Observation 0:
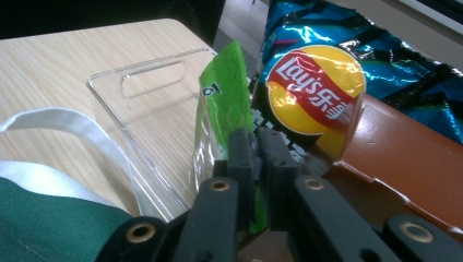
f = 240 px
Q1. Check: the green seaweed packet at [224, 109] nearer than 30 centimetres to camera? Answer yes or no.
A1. Yes.

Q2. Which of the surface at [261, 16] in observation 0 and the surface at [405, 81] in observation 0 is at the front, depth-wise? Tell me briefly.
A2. It looks like the surface at [405, 81] in observation 0 is nearer.

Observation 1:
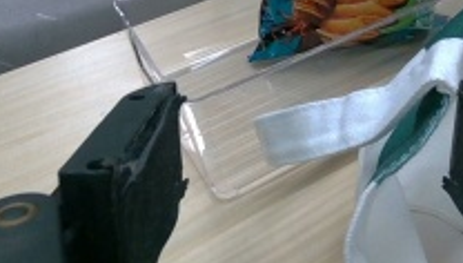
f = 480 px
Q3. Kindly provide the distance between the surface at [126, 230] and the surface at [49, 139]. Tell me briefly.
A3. Somewhere around 32.8 centimetres.

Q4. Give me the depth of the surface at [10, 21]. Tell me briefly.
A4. Somewhere near 206.0 centimetres.

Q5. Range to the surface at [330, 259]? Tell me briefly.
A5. Its depth is about 26.3 centimetres.

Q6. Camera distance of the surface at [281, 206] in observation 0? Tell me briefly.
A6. The camera is 7.8 centimetres from the surface at [281, 206] in observation 0.

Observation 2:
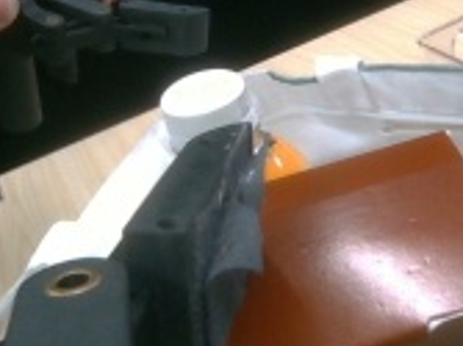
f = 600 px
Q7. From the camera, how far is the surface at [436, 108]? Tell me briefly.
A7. The surface at [436, 108] sits about 25.2 centimetres away.

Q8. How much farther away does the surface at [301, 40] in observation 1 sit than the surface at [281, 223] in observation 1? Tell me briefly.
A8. The surface at [301, 40] in observation 1 is farther by 7.5 centimetres.

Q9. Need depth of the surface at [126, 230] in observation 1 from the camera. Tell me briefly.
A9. Estimated at 7.3 centimetres.

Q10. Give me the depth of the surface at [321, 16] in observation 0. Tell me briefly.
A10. Maybe 15.5 centimetres.

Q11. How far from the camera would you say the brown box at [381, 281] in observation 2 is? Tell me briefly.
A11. The brown box at [381, 281] in observation 2 sits about 11.8 centimetres away.

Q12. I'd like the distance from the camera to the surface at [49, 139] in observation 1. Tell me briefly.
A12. 37.8 centimetres.

